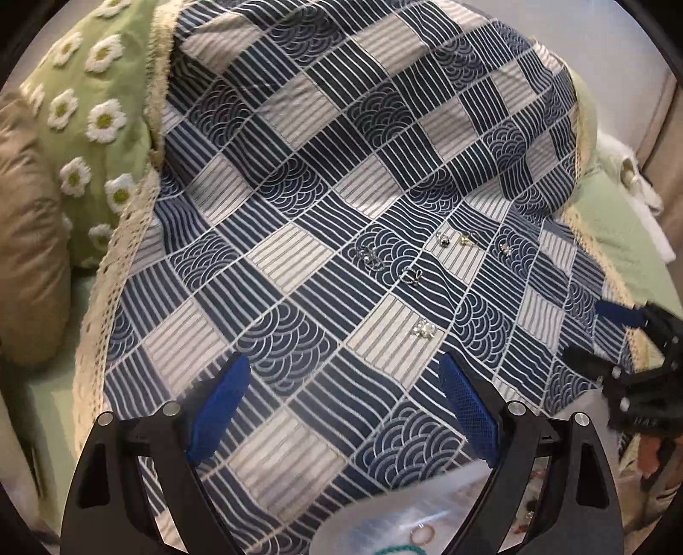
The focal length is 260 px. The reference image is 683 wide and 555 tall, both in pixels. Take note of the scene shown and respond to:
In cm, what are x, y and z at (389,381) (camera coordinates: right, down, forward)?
(4.2, 8.5, 21.4)

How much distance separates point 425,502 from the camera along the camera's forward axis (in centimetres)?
15.2

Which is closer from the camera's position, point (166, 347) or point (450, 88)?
point (166, 347)

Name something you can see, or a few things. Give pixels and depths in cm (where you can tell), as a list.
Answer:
- clear jewelry box (410, 512)
- green daisy pillow (90, 120)
- blue-and-white patchwork cloth (299, 214): 32.4 cm
- beaded ring (411, 274)
- dark-stone ring (444, 240)
- tan pillow (30, 239)

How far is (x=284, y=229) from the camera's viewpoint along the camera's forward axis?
1.003 ft

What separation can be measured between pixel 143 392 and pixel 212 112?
31.9cm

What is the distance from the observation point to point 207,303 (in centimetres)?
24.0

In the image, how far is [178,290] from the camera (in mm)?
245

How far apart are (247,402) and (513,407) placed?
0.192m

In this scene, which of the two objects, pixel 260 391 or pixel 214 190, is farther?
pixel 214 190

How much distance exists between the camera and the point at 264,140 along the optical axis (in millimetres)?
277

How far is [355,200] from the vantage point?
34.1 cm

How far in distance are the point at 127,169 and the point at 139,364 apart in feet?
0.663

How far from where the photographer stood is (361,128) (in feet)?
0.939

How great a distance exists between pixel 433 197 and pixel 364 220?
0.398ft

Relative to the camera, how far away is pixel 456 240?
320 millimetres

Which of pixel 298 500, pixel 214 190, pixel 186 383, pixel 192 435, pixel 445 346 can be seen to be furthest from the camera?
pixel 214 190

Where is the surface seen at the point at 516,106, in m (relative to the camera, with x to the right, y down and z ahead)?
(0.271, -0.274, 0.265)
